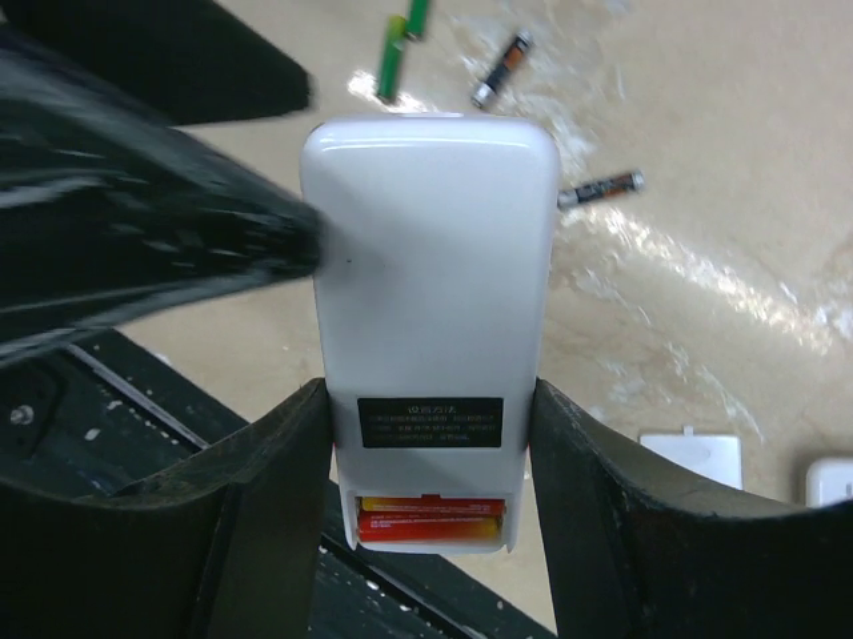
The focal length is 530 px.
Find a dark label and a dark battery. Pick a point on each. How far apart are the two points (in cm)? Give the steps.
Dark label: at (445, 422), depth ≈ 13.2 cm
Dark battery: at (516, 49), depth ≈ 27.0 cm
Gap across the image ≈ 17.3 cm
Depth gap = 27.0 - 13.2 = 13.8 cm
Straight-line distance = √(gap across the image² + depth gap²) = √(17.3² + 13.8²) = 22.1 cm
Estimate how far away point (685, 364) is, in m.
0.271
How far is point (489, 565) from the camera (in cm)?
30.7
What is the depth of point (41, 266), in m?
0.078
